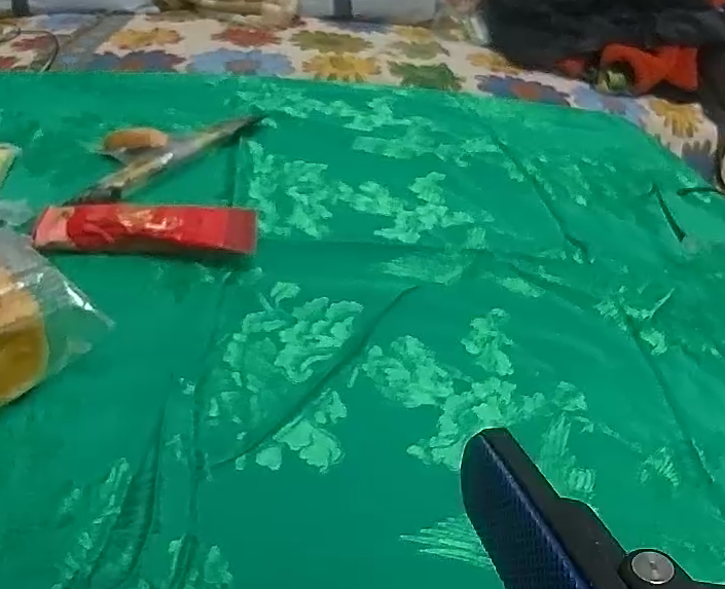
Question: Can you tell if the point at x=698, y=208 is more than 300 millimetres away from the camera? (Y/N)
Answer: Y

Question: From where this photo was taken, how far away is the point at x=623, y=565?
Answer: 77 millimetres

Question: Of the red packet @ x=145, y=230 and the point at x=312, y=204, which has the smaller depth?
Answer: the red packet @ x=145, y=230

